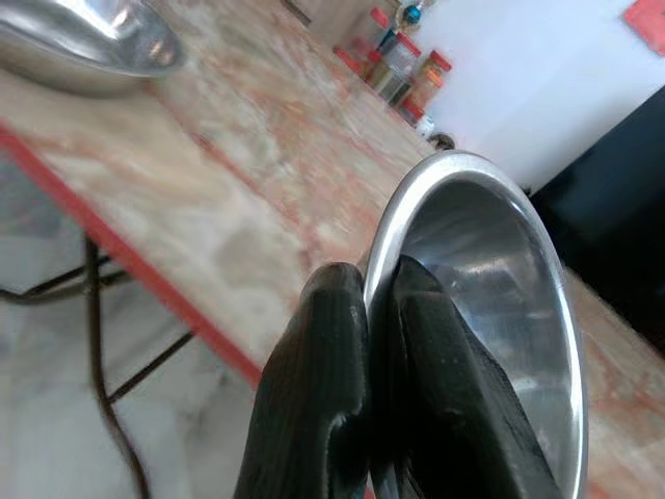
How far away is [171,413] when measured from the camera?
93.7cm

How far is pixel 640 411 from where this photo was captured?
0.621 meters

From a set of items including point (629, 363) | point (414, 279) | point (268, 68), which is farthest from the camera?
point (629, 363)

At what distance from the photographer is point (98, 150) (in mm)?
261

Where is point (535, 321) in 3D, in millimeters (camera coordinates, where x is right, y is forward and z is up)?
(76, 161, -28)

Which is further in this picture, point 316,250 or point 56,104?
point 316,250

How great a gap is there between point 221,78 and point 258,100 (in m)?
0.046

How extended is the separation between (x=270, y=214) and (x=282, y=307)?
3.76 inches

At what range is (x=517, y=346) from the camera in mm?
162

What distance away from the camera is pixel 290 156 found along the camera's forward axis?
1.440ft

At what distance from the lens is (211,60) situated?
483mm

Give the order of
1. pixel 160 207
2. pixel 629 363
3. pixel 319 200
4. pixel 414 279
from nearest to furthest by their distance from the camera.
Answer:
1. pixel 414 279
2. pixel 160 207
3. pixel 319 200
4. pixel 629 363

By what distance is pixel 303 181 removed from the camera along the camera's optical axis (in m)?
0.417

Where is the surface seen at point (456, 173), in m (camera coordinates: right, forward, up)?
(0.032, 0.113, 0.020)

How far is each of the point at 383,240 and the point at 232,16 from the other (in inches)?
27.89

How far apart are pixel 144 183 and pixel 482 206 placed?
0.707 feet

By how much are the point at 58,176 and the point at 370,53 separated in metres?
1.287

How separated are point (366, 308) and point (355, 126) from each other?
647mm

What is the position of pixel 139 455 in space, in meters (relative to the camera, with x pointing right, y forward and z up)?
(-0.394, 0.841, -0.414)

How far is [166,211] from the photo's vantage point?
26.2cm

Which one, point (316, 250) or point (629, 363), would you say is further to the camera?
point (629, 363)

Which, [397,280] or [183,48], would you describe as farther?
[183,48]

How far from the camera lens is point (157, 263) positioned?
9.45 inches
